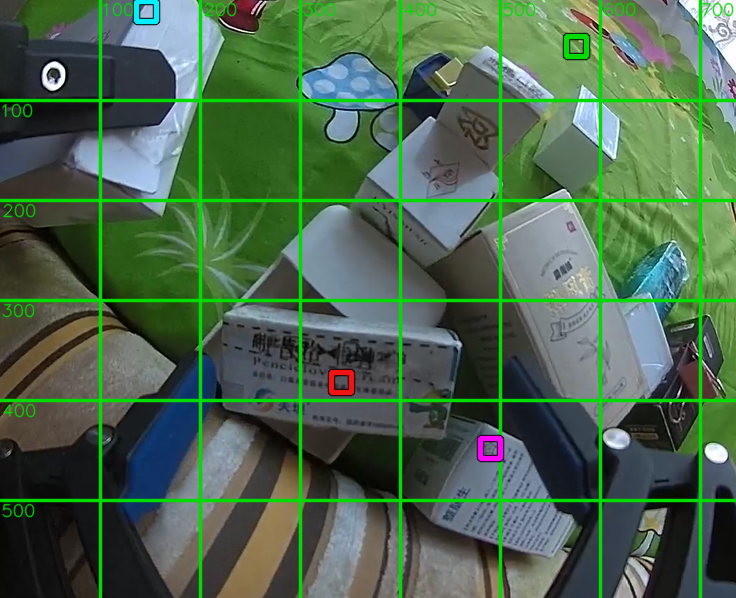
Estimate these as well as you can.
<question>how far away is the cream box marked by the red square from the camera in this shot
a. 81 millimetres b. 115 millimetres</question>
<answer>b. 115 millimetres</answer>
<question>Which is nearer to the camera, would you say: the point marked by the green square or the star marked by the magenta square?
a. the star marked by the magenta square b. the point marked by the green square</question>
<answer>a. the star marked by the magenta square</answer>
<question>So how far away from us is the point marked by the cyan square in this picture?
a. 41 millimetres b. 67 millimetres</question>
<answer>b. 67 millimetres</answer>
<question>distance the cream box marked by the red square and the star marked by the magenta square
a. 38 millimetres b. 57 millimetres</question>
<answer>b. 57 millimetres</answer>
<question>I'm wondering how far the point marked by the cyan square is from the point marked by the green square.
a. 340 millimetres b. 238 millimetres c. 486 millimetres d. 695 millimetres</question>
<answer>a. 340 millimetres</answer>
